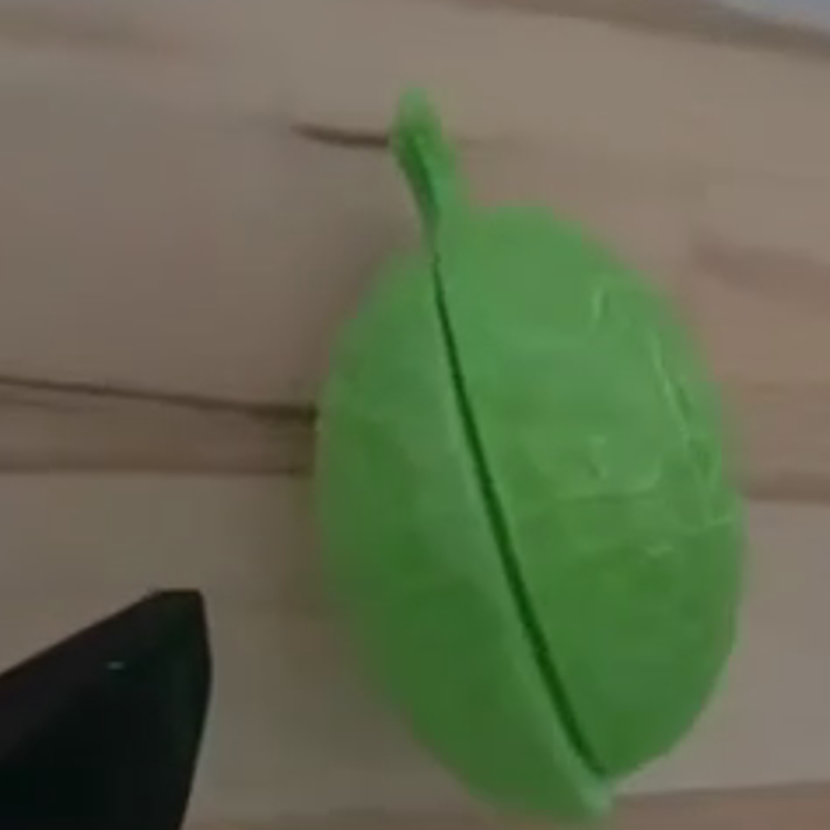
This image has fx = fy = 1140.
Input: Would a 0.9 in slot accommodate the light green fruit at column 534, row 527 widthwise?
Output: No.
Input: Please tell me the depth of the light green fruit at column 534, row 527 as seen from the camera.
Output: Roughly 11.3 cm.
